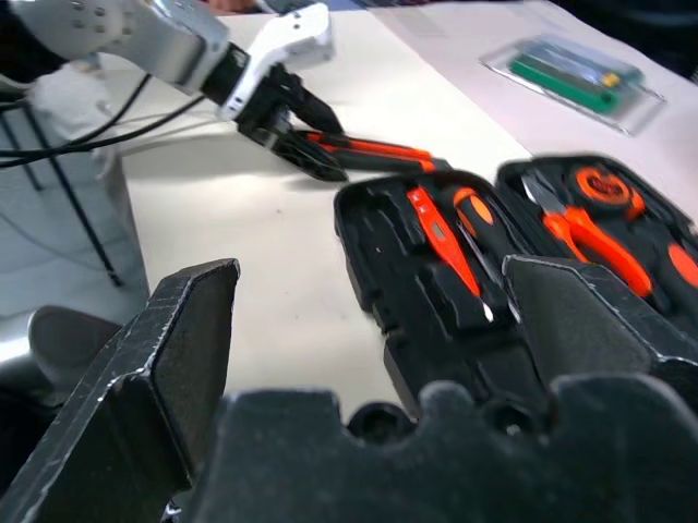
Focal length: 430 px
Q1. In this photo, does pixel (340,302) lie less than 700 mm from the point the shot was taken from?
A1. yes

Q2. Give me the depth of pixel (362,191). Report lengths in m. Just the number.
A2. 0.348

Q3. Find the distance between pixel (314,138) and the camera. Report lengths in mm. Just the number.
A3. 394

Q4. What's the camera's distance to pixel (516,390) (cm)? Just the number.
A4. 25.0

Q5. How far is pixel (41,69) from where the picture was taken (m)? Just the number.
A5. 0.296

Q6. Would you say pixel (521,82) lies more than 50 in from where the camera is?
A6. no

